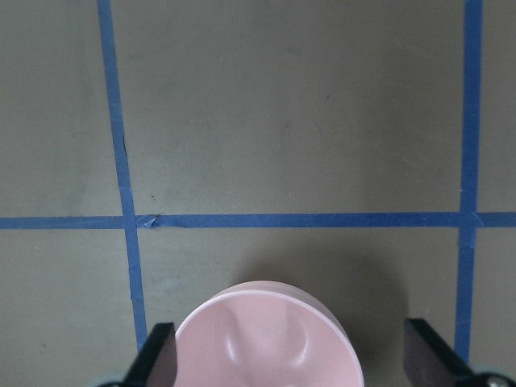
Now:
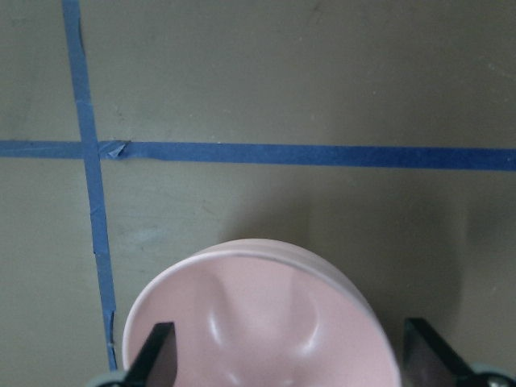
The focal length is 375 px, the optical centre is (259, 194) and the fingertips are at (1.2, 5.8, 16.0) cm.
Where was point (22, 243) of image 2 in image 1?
[73, 293]
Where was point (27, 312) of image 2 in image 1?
[74, 349]
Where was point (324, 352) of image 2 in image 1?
[312, 364]
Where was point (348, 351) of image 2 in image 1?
[328, 360]
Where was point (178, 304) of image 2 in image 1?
[203, 334]
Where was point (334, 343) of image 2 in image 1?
[319, 356]
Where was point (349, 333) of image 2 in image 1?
[327, 347]
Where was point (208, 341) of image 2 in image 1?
[226, 360]
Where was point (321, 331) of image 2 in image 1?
[310, 348]
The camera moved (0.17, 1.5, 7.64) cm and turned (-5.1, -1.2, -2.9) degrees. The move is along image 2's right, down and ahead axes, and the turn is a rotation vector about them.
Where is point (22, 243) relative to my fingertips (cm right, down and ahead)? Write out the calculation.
Match in image 1: (73, 293)
Lens distortion: small
Without the rotation = (73, 293) rotated by (5.1, 1.2, 2.9) degrees = (82, 248)
Shift in x = 82 − 22 = 60 px
Pixels from centre = 82 − 259 = -177 px
Depth = (focal length × move right − pixels from centre × move ahead) / shift = (375 × 0.17 − (-177) × 7.64) / 60 = (63.75 − (-1352.28)) / 60 = 1416.03 / 60 = 23.6 cm
Right of the camera = (x − centre x) × depth / focal length = (22 − 259) × 23.6 / 375 = -14.9 cm
Down from the camera = (y − centre y) × depth / focal length = (243 − 194) × 23.6 / 375 = 3.1 cm
From the fingertips = (right, down, depth) − fingertips = (-14.9, 3.1, 23.6) − (1.2, 5.8, 16.0) = (-16.1, -2.7, 7.6) cm
If I closed now, would that point be between the fingertips? no
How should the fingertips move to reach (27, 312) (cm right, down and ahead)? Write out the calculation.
Match in image 1: (74, 349)
Lens distortion: small
Without the rotation = (74, 349) rotated by (5.1, 1.2, 2.9) degrees = (83, 301)
Shift in x = 83 − 27 = 56 px
Pixels from centre = 83 − 259 = -176 px
Depth = (focal length × move right − pixels from centre × move ahead) / shift = (375 × 0.17 − (-176) × 7.64) / 56 = (63.75 − (-1344.64)) / 56 = 1408.39 / 56 = 25.1 cm
Right of the camera = (x − centre x) × depth / focal length = (27 − 259) × 25.1 / 375 = -15.5 cm
Down from the camera = (y − centre y) × depth / focal length = (312 − 194) × 25.1 / 375 = 7.9 cm
From the fingertips = (right, down, depth) − fingertips = (-15.5, 7.9, 25.1) − (1.2, 5.8, 16.0) = (-16.7, 2.1, 9.1) cm
If I closed now, would that point be between the fingertips? no
